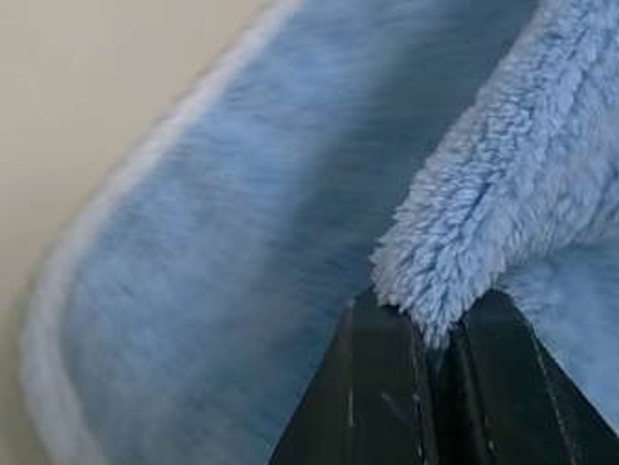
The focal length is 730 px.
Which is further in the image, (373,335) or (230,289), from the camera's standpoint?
(230,289)

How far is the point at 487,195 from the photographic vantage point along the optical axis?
0.08m

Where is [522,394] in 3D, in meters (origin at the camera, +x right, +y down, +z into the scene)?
(0.021, 0.016, 0.068)

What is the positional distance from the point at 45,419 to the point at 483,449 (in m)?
0.09

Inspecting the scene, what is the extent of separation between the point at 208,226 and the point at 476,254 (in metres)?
0.07

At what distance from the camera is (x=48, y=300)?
0.14 m

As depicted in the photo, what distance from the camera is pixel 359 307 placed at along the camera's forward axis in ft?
0.26

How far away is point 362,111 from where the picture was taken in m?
0.14

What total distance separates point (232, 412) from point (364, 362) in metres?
0.05

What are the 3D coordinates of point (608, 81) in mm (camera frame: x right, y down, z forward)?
(36, -18, 85)

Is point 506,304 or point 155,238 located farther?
point 155,238

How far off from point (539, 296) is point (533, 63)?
33mm

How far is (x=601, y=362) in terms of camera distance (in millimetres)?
101

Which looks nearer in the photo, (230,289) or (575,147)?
(575,147)

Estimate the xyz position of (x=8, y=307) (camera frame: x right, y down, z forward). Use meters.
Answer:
(-0.058, 0.015, 0.143)

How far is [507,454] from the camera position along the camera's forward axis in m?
0.06

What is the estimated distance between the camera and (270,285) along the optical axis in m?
0.13

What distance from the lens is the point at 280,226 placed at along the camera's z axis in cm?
13.1

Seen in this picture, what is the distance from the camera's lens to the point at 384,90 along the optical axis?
0.14m

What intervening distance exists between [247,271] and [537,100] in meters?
0.06
